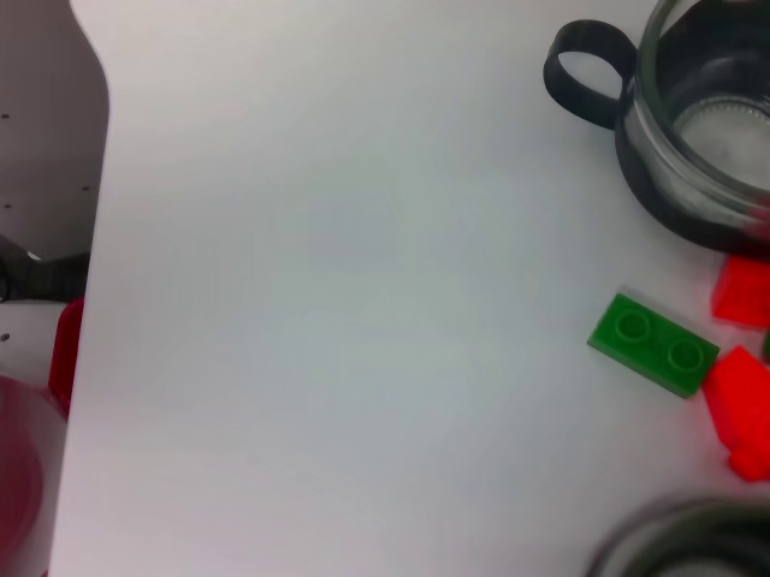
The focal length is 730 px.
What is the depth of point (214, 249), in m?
0.237
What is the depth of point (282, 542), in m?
0.209
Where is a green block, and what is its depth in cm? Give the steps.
Position in the image: (658, 349)
Opposite edges: (638, 373), (668, 319)
Apparent size = sqrt((668 - 638)^2 + (373 - 319)^2) = 62 px
Actual size: about 1.7 cm
Distance = focal length * actual size / apparent size = 730 * 1.7 / 62 = 20.0 cm
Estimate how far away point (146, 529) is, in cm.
21.4
